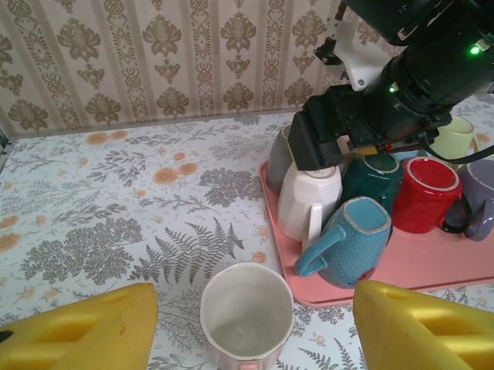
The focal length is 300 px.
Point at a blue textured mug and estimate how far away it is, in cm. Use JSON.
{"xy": [345, 254], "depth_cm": 34.3}
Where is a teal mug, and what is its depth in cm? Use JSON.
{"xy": [373, 176], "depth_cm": 37.8}
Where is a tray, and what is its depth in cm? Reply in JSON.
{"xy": [436, 260], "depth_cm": 41.8}
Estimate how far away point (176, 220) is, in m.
0.45
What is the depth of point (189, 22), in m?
0.54
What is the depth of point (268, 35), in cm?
58.3
